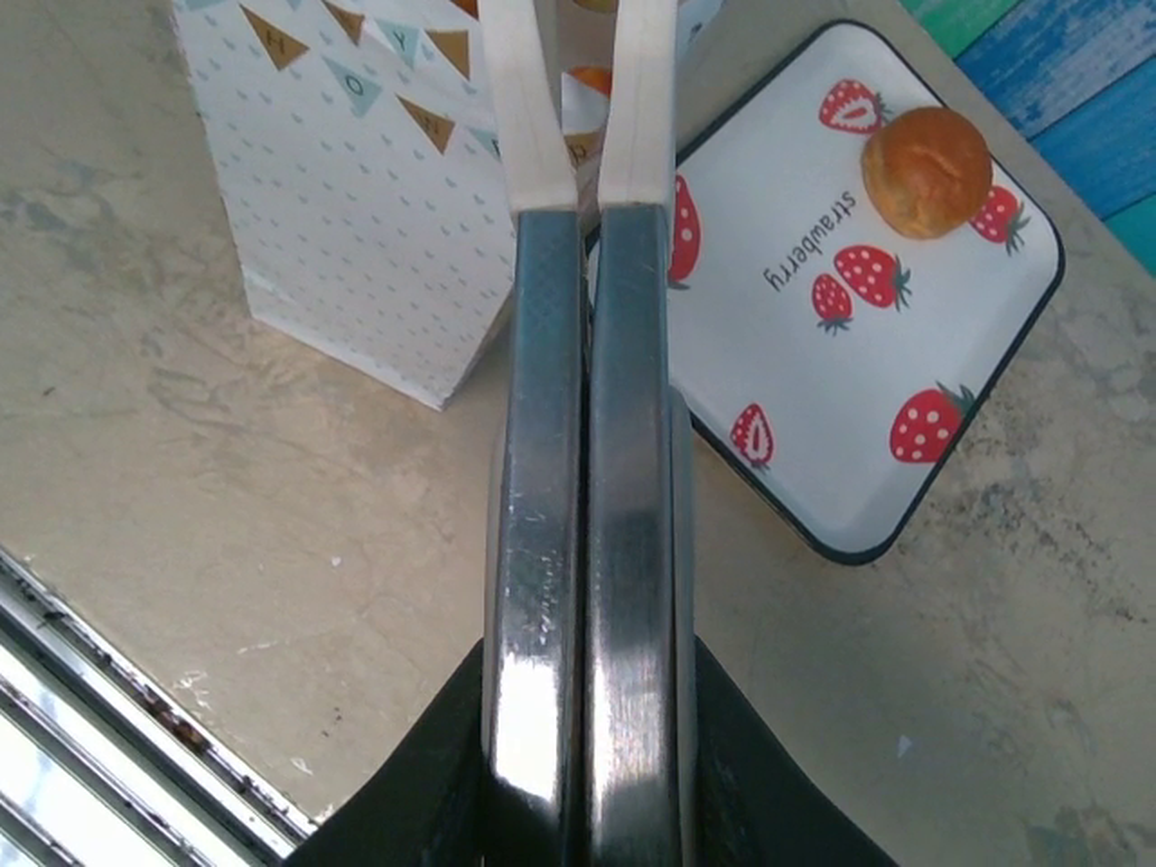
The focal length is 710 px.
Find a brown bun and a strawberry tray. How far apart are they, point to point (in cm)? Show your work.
Brown bun: pixel (929, 161), depth ≈ 47.9 cm
Strawberry tray: pixel (840, 347), depth ≈ 47.7 cm
Offset across the image ≈ 14.2 cm
Depth offset = 47.9 - 47.7 = 0.2 cm
Straight-line distance = √(offset across the image² + depth offset²) = √(14.2² + 0.2²) = 14.2 cm
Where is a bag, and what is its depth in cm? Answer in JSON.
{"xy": [347, 112], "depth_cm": 18.6}
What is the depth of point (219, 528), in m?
0.343
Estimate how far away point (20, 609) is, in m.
0.312
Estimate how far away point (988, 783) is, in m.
0.440
